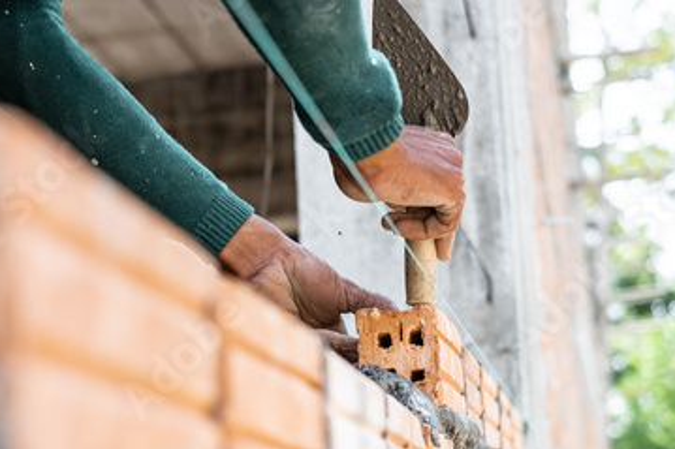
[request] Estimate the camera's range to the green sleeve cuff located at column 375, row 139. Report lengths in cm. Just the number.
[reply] 181
